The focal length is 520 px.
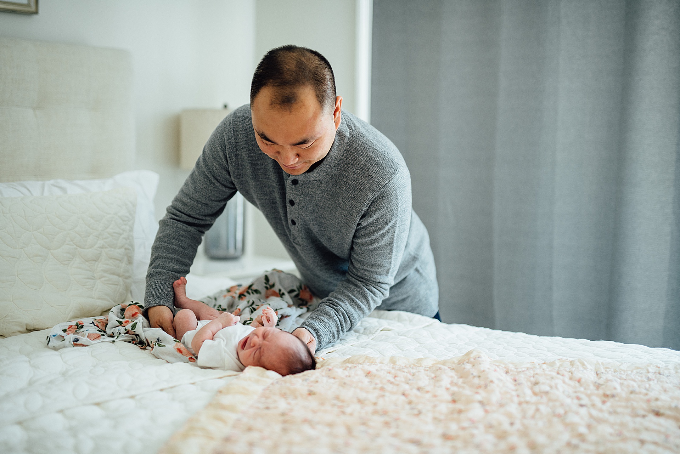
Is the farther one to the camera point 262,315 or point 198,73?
point 198,73

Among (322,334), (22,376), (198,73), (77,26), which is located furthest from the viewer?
(198,73)

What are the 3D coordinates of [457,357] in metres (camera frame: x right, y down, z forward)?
(0.26, 0.28, 1.13)

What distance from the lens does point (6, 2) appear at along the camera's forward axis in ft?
5.78

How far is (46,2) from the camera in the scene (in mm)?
1869

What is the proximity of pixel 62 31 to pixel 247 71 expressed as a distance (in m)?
0.87

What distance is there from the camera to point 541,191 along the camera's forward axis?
2.26 meters

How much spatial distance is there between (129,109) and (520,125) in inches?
64.8

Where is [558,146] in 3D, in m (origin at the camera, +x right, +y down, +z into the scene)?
(0.92, -0.34, 2.20)

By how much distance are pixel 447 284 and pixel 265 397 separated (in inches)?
70.5

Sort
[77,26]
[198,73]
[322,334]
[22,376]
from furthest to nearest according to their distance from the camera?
[198,73] > [77,26] > [322,334] > [22,376]

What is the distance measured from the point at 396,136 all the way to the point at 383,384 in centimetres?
189

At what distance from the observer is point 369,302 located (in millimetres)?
1305

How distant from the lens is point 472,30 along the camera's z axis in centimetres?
242

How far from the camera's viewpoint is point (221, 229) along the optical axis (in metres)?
2.48

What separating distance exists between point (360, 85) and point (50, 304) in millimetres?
1942

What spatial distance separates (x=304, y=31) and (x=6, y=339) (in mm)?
2115

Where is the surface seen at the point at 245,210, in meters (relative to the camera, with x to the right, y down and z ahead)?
(-0.48, -0.08, 2.62)

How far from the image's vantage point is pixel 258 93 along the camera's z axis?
1059 millimetres

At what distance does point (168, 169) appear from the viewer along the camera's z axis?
2.32 meters

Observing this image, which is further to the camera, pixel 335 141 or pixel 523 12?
pixel 523 12

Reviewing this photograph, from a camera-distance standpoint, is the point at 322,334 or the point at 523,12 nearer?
the point at 322,334

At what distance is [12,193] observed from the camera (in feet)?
4.83
